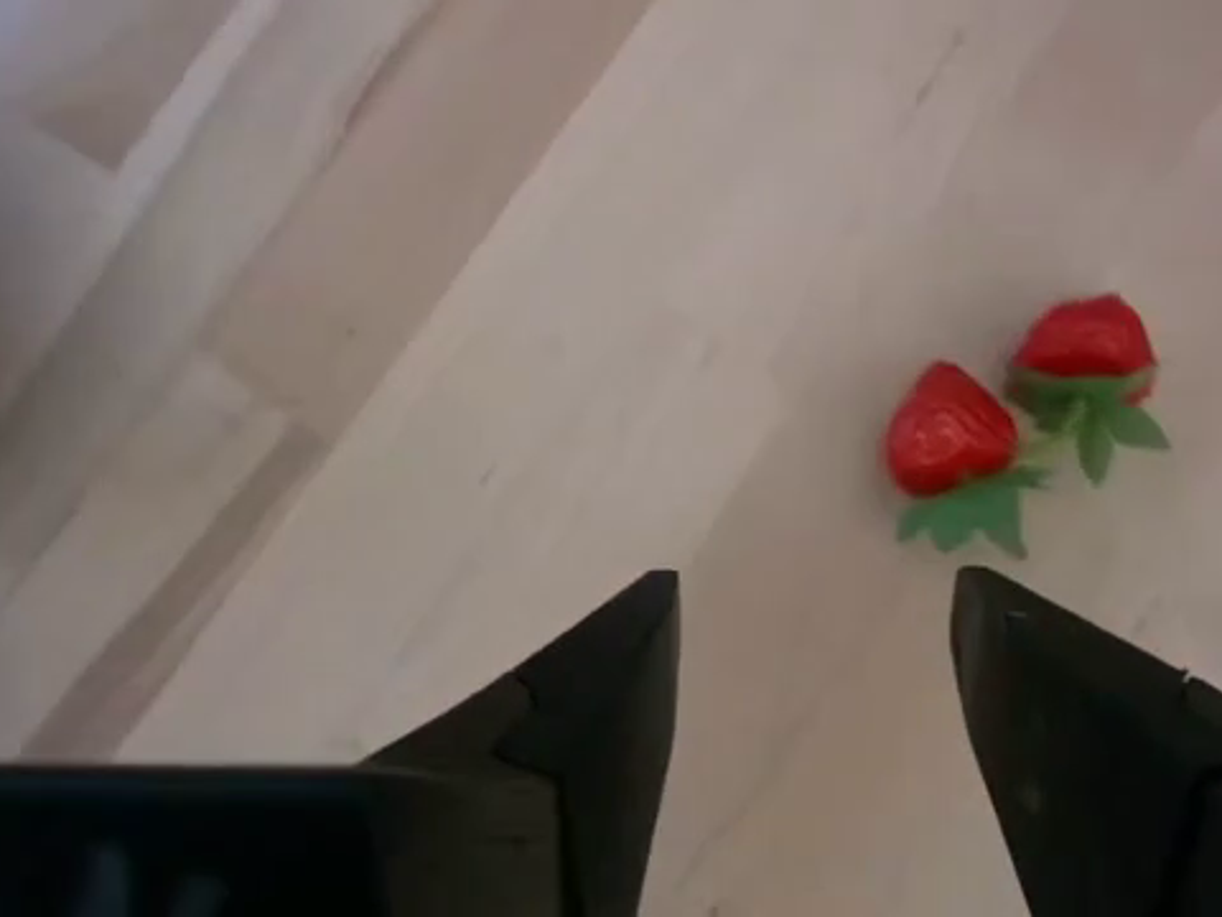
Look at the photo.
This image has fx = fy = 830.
**what is distance of the small red leafy strawberry near (x=1083, y=360) to the camera**
19.0 cm.

**How broad is the little red strawberry near (x=953, y=431)?**
3.0 cm.

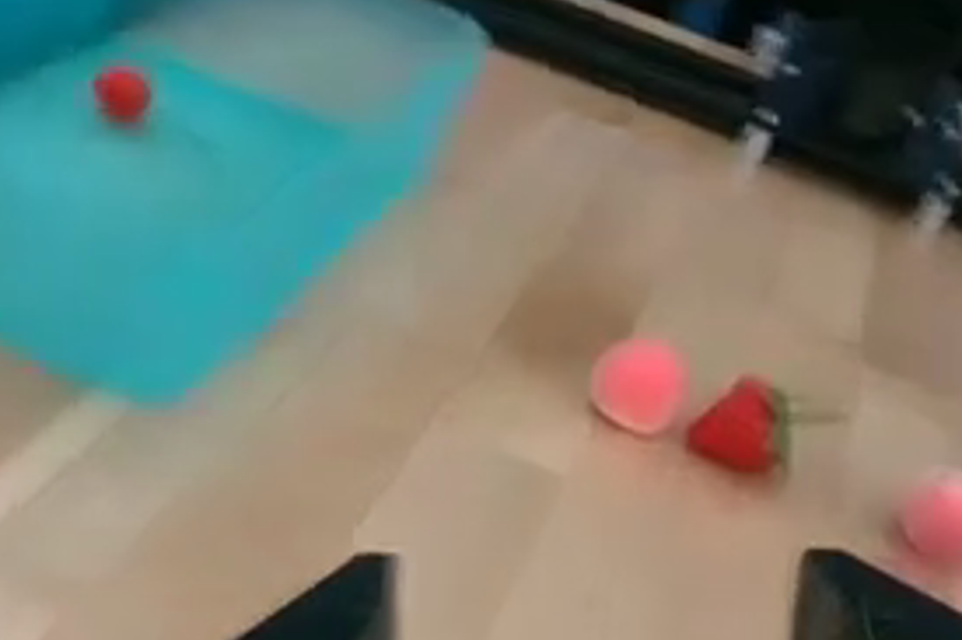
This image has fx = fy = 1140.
**what is distance of the strawberry near (x=739, y=431) to the camera**
39.4 cm.

**How broad is the strawberry near (x=739, y=431)?**
3.4 cm.

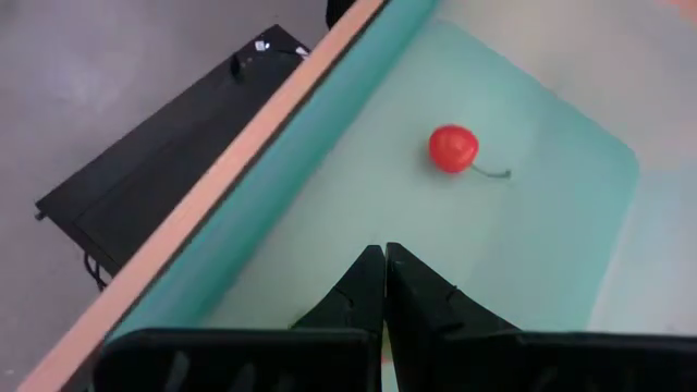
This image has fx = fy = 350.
**what is distance of the red cherry to the camera**
17.7 cm.

**How broad is the red cherry?**
2.4 cm.

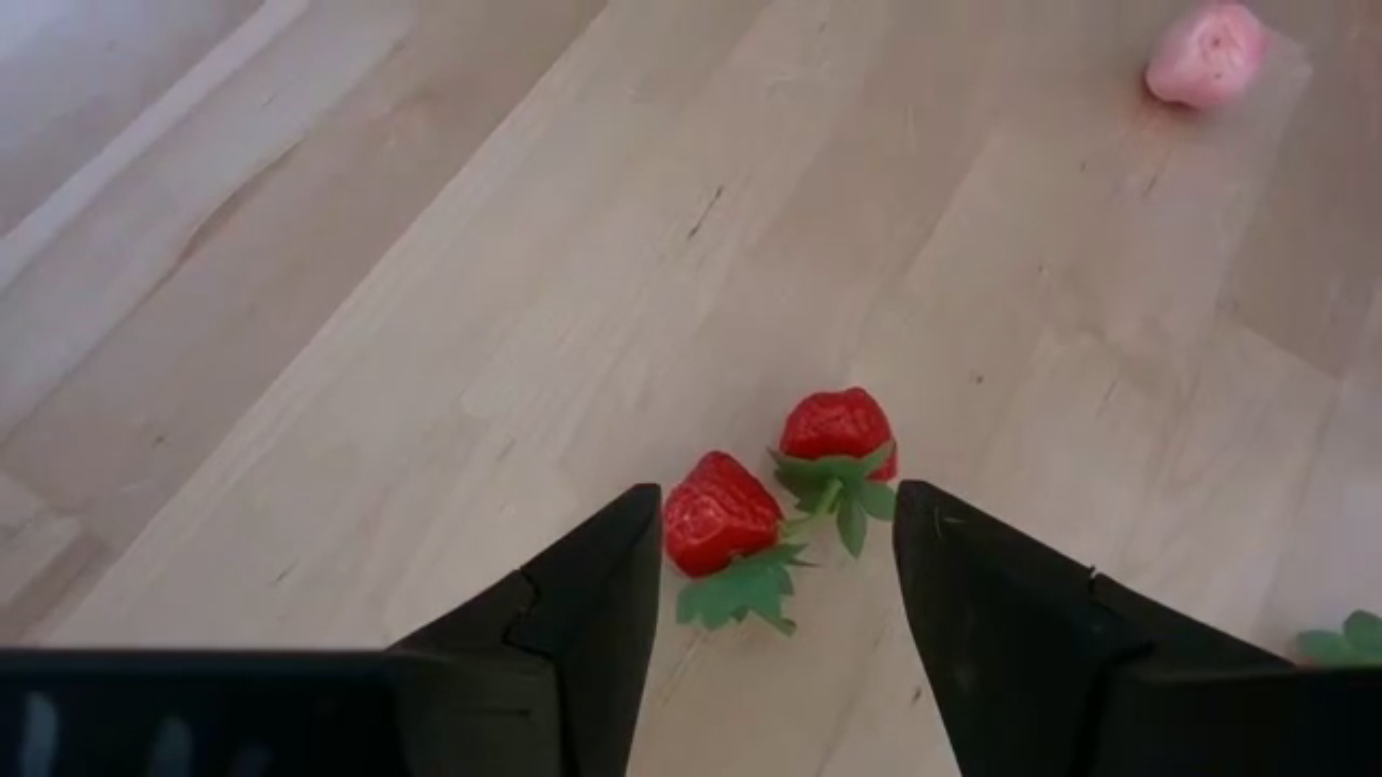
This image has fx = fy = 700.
**what is distance of the red strawberry near (x=722, y=514) to the camera**
17.2 cm.

**How broad is the red strawberry near (x=722, y=514)?**
2.9 cm.

